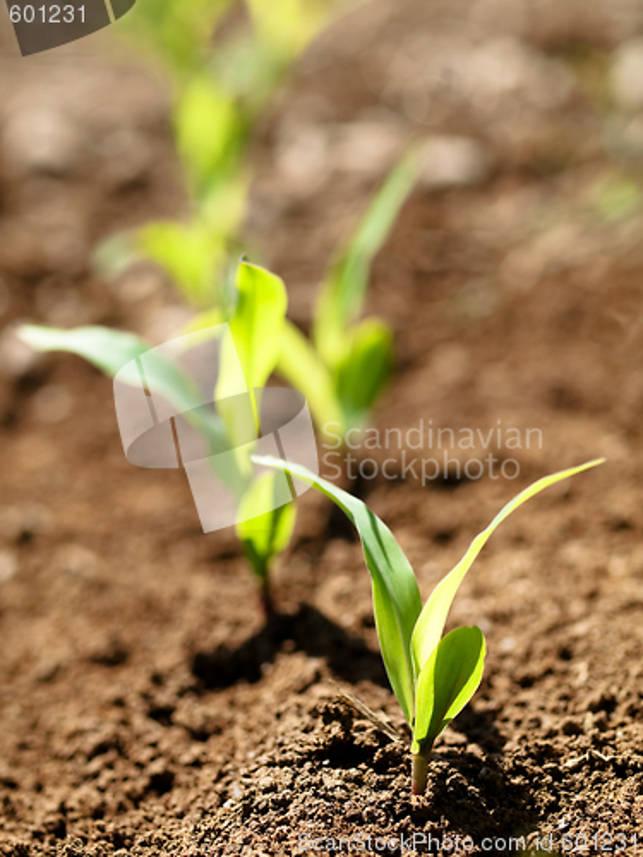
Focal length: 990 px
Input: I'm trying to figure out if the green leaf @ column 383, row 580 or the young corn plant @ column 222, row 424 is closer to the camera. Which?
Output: green leaf
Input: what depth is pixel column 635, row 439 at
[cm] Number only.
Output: 43.7
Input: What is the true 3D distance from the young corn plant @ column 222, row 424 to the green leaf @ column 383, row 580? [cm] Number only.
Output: 9.0
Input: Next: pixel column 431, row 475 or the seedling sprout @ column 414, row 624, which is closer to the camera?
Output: seedling sprout @ column 414, row 624
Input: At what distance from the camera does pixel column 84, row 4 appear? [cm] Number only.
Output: 30.8
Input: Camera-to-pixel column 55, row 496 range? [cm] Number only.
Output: 46.7
